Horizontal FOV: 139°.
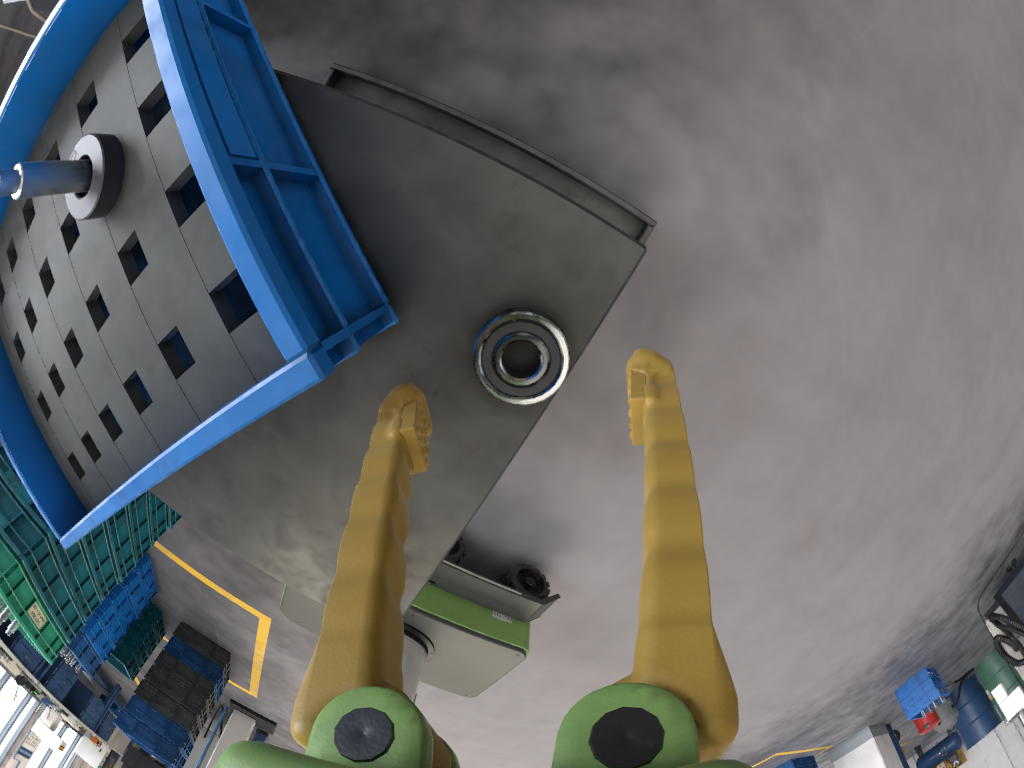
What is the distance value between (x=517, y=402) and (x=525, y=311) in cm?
5.0

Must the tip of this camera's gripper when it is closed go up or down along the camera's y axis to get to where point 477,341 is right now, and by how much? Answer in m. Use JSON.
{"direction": "up", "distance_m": 0.026}

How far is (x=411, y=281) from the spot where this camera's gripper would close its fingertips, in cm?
9.9

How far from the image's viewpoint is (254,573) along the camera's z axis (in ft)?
3.813

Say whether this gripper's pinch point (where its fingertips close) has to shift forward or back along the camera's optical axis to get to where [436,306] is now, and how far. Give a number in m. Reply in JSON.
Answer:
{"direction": "forward", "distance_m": 0.054}

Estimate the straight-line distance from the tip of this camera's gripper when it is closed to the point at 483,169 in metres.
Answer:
0.120

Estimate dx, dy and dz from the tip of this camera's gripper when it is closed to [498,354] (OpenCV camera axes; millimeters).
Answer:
(-13, -20, 47)

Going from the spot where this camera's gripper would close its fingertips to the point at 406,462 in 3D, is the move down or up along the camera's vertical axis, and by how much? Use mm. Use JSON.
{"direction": "down", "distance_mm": 22}

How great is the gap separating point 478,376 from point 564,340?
49 mm

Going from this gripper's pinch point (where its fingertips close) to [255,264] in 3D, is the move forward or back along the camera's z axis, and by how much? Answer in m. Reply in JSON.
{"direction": "back", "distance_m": 0.050}

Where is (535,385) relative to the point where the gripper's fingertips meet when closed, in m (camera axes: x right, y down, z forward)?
(0.007, -0.003, 0.053)

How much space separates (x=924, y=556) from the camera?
104.3cm

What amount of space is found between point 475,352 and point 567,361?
0.048 meters

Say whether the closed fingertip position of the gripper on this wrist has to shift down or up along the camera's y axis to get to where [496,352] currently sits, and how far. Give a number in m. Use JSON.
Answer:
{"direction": "up", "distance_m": 0.021}

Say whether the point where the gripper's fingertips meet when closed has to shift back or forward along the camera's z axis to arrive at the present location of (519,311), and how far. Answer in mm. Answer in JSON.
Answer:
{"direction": "forward", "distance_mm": 39}

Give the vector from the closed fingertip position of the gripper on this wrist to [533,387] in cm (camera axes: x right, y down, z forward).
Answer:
(0.6, -0.2, 5.3)

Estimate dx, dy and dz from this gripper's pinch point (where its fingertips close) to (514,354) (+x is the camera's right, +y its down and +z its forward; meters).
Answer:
(-0.004, -0.021, 0.062)

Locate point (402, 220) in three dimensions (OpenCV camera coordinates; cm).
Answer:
(-5.9, -8.8, 21.1)

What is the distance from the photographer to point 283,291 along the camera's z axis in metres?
0.132

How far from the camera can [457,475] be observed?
0.267 m
